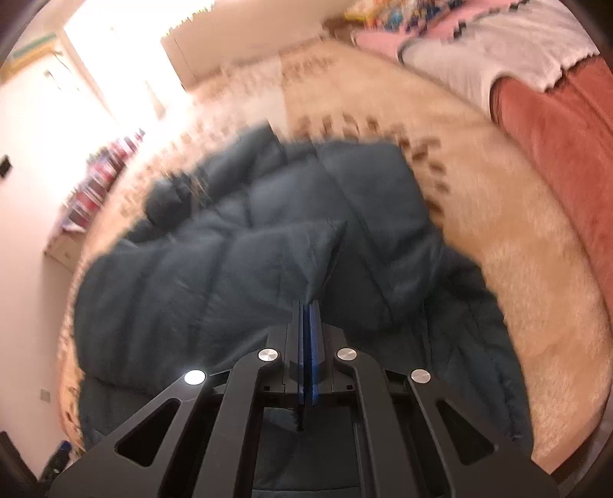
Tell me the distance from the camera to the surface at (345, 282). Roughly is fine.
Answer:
approx. 161 mm
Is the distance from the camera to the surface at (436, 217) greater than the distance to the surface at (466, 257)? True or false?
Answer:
true
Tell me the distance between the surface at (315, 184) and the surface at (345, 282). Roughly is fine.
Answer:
approx. 100 mm
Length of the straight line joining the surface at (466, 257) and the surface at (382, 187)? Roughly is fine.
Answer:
approx. 91 mm
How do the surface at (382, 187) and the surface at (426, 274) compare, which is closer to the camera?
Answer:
the surface at (426, 274)
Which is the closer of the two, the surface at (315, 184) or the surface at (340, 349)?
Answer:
the surface at (340, 349)
